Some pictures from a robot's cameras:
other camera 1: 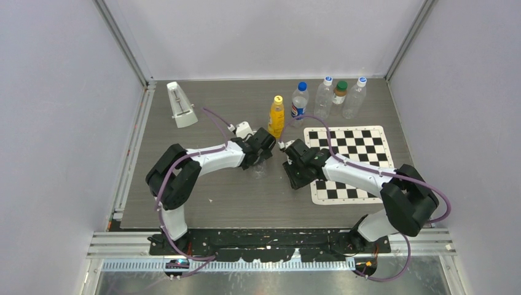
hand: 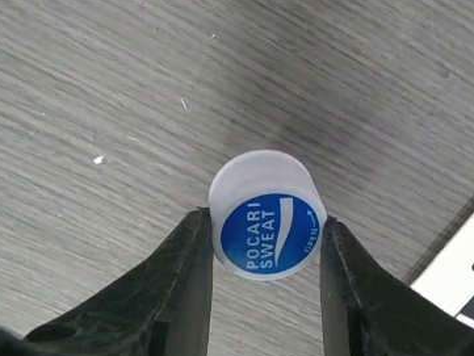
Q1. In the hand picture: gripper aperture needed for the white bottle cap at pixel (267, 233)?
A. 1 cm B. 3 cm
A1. B

